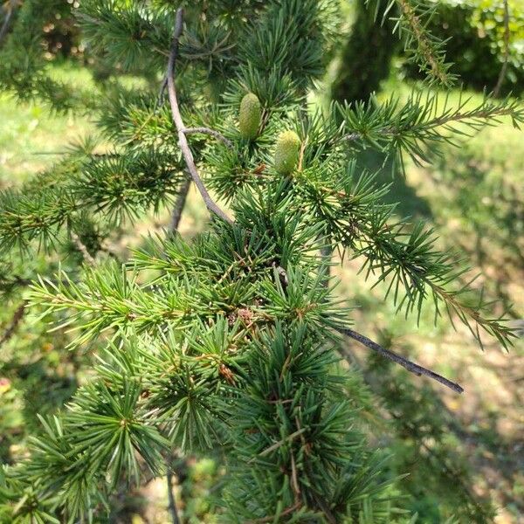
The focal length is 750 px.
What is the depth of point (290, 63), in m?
0.696
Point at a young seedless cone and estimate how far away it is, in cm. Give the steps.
Pixel: (250, 116)
Edges: (248, 137), (251, 93)
Apparent span = sqrt((251 - 248)**2 + (137 - 93)**2) = 44 px
True span ~ 3.4 cm
Depth = focal length * true span / apparent span = 750 * 3.4 / 44 = 58.0 cm
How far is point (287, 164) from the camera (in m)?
0.541
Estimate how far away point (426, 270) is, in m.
0.516
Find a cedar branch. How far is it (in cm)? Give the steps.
Pixel: (181, 121)
Edges: (177, 10), (228, 223)
Apparent span = sqrt((228 - 177)**2 + (223 - 10)**2) = 219 px
True span ~ 16.7 cm
Depth = focal length * true span / apparent span = 750 * 16.7 / 219 = 57.2 cm
